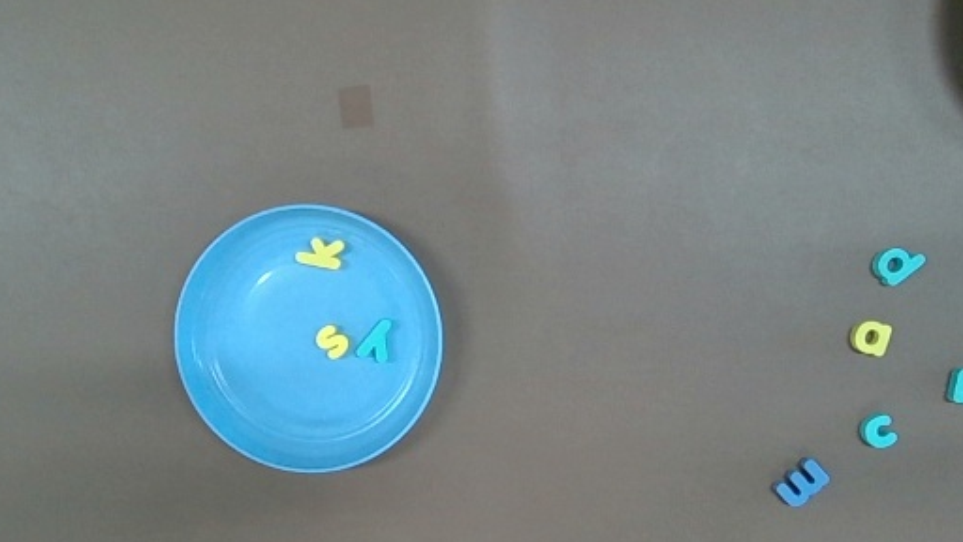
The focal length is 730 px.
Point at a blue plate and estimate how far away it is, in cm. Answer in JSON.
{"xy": [299, 405], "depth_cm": 56.0}
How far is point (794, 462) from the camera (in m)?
0.557
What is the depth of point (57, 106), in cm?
54.6
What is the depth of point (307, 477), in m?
0.572
